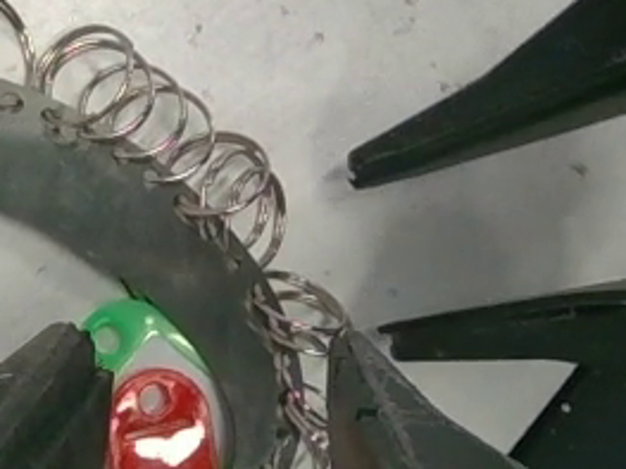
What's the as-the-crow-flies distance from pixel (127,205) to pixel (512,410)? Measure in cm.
I'd say 11.5 cm.
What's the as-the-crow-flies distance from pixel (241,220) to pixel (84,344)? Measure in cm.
I'd say 10.1 cm.
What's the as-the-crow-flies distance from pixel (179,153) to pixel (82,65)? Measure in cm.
I'd say 2.8 cm.
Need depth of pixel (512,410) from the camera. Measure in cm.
26.6 cm.
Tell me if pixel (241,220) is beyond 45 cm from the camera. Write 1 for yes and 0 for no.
0
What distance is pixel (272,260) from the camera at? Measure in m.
I'd estimate 0.233 m.
